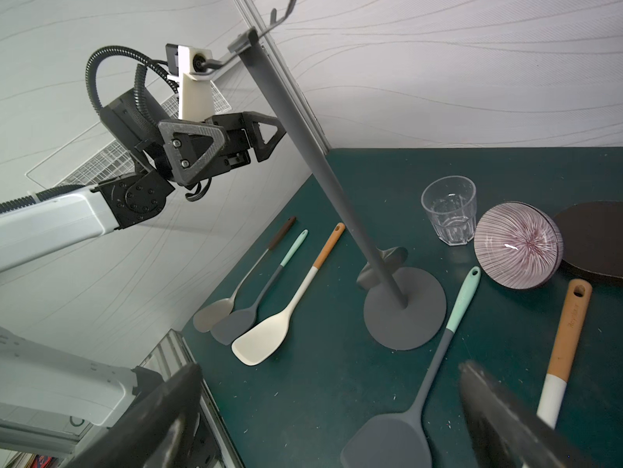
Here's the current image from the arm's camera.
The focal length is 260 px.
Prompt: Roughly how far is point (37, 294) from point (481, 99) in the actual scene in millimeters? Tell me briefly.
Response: Around 1016 mm.

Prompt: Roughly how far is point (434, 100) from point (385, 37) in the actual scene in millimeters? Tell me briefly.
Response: Around 171 mm.

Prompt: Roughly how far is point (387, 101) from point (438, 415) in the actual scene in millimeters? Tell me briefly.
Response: Around 638 mm.

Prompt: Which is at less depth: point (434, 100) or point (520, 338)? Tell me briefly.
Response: Point (520, 338), by the look of it.

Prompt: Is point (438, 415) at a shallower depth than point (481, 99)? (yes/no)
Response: yes

